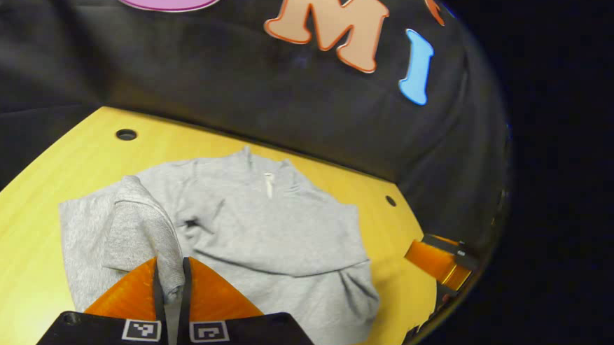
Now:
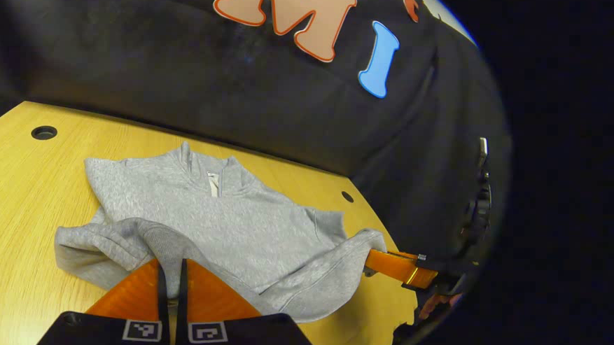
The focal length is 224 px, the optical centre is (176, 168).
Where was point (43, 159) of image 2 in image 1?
[125, 158]
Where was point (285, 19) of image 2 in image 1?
[328, 35]
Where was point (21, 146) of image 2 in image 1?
[105, 146]
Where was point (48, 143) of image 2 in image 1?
[130, 144]
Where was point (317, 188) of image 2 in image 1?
[363, 191]
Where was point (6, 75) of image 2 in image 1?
[85, 83]
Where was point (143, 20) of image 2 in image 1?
[206, 40]
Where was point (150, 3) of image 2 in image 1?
[210, 24]
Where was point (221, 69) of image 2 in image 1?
[276, 82]
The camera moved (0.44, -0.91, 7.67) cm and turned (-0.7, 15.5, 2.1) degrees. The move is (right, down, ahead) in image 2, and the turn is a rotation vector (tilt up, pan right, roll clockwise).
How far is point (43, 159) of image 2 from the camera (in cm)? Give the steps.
Same point in image 1: (125, 158)
Lens distortion: too large to triangulate
Depth ~ 32.5 cm
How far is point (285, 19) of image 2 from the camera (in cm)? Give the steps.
Same point in image 1: (328, 35)
Lens distortion: too large to triangulate
Depth ~ 31.1 cm
